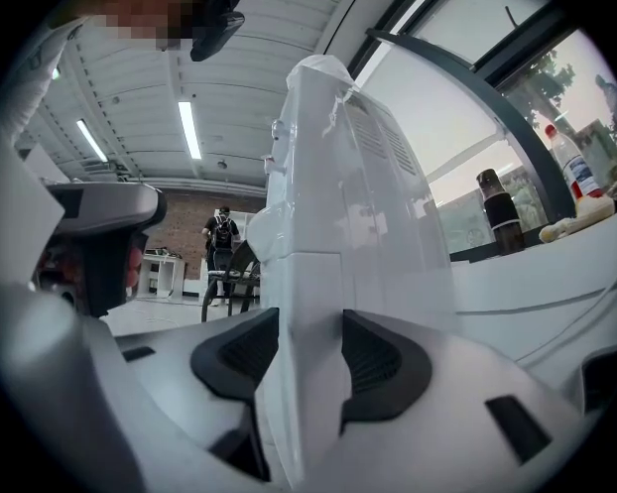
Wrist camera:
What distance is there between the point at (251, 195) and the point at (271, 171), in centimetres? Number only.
355.9
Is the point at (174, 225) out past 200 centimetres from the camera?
yes
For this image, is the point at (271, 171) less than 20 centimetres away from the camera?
no
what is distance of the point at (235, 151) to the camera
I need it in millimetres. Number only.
2485
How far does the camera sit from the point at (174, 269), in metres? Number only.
2.215
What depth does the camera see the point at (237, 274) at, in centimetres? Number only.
57.3
